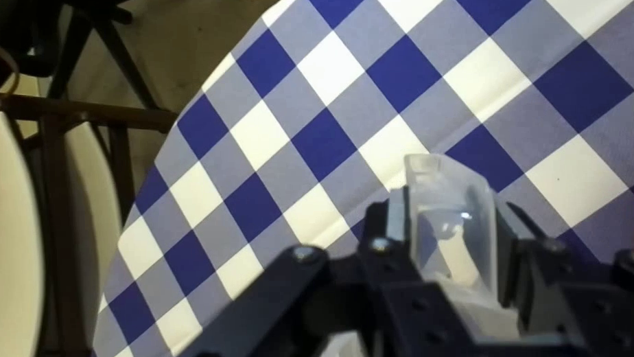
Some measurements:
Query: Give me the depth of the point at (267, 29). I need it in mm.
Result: ~417 millimeters
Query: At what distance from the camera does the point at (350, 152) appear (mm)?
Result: ~381 millimeters
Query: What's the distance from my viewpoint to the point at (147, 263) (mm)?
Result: ~476 millimeters
